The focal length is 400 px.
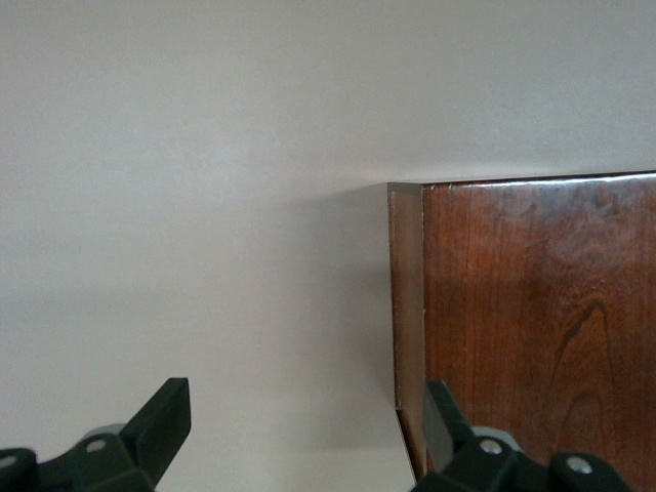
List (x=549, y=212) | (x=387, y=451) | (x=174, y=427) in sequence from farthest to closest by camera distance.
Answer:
1. (x=387, y=451)
2. (x=549, y=212)
3. (x=174, y=427)

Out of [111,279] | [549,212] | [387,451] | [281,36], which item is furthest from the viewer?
[387,451]

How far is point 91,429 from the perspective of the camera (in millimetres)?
617

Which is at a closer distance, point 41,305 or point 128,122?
point 128,122

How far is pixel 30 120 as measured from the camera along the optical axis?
0.538 m

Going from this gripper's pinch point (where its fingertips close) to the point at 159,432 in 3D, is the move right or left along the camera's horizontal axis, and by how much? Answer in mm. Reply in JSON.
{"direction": "left", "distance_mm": 44}

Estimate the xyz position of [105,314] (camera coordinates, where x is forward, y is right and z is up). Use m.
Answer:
(0.585, -0.335, -0.095)

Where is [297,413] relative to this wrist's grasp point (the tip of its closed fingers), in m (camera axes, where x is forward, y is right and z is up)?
(0.446, -0.041, -0.189)

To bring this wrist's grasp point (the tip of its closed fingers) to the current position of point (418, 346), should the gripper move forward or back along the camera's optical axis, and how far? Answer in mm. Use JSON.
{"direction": "forward", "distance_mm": 230}

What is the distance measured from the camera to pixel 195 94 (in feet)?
1.748

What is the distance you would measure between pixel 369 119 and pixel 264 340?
0.350 metres

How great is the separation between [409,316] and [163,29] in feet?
1.587

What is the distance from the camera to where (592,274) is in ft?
1.162

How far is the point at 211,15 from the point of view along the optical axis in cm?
51.7

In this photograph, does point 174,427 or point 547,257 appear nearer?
point 174,427

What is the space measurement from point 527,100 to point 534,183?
25.4 cm

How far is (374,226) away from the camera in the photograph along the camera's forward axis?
1.842ft

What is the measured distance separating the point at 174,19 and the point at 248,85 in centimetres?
12.6

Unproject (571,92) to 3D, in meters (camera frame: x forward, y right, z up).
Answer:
(0.531, 0.324, 0.213)

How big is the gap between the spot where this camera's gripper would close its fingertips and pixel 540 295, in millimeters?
279

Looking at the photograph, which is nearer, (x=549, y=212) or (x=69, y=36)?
(x=549, y=212)

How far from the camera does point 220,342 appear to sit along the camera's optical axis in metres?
0.592

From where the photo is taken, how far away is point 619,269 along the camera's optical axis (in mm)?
353

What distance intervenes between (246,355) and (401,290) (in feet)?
0.858

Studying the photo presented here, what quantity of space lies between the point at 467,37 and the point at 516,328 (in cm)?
38.6

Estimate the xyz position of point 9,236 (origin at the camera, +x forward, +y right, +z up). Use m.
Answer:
(0.565, -0.462, 0.020)

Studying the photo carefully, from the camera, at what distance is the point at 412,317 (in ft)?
1.367
